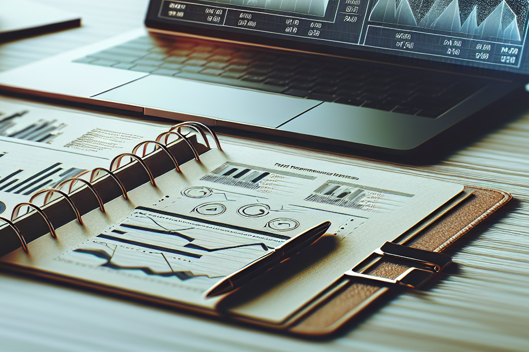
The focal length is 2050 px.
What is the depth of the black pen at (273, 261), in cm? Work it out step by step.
Edge pixels: (203, 297), (330, 222)
True size parallel to the image plane ≈ 8.8 cm
Size in the image = √((330 − 203)² + (297 − 222)²) = 147 px
Distance = focal length × true size ÷ size in the image = 2050 × 8.8 ÷ 147 = 122.7 cm
